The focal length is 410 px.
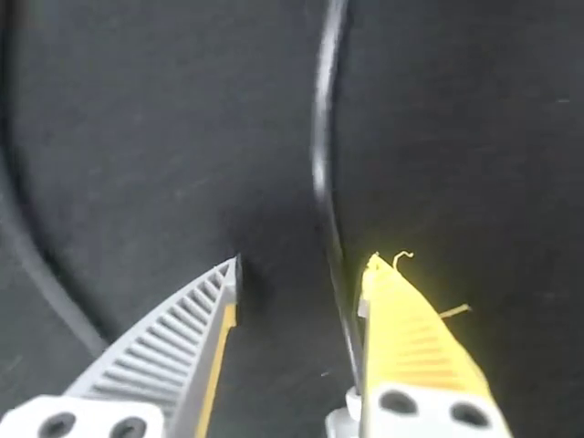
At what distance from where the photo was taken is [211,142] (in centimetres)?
11.5

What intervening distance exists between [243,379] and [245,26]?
10.2 cm

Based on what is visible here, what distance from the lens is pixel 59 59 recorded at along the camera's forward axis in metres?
0.109

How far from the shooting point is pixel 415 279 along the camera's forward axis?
125 mm

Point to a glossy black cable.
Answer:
(324, 164)

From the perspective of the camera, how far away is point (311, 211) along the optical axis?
4.72 inches

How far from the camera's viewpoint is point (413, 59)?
0.114 metres

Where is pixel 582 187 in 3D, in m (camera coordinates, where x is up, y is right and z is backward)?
(0.008, 0.089, -0.122)

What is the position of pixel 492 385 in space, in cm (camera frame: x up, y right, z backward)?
(-5.5, 6.7, -13.3)

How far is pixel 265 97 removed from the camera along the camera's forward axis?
11.4 centimetres

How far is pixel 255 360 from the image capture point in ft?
0.418

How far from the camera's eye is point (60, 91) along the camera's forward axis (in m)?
0.110

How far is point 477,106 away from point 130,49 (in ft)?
0.315

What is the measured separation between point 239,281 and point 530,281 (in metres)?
0.088

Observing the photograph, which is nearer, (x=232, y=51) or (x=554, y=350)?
(x=232, y=51)
